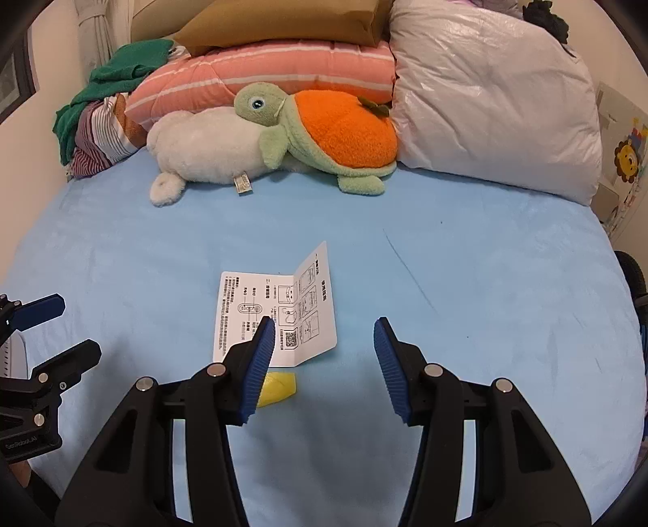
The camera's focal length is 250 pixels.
**Measured from the camera, is the spot at (235, 123) farther than the leaflet seen at (280, 308)? (Y/N)**
Y

**The spot at (229, 264) and the leaflet seen at (280, 308): distance? Give it in cm.**
Around 7.8 centimeters

**Tell me if the spot at (229, 264) is nearer to the camera than 20 centimeters. (Y/N)**
N

**How do the spot at (204, 337) and the spot at (344, 226) compare, which is closer to the camera?**
The spot at (204, 337)

**depth of the spot at (113, 299)
Give it in cm.**
Around 22.3 centimeters

**What depth does the camera see the spot at (407, 253) at? Give it in cm.**
Around 24.7 centimeters

**If I drew a straight line from the spot at (344, 226) to the spot at (444, 394), how long would it be? Give it in cm.**
Around 22.2 centimeters

**Not the pixel distance, the real one: how far is the spot at (113, 299) from the spot at (235, 123)? Give it in cm.**
Around 28.5 centimeters

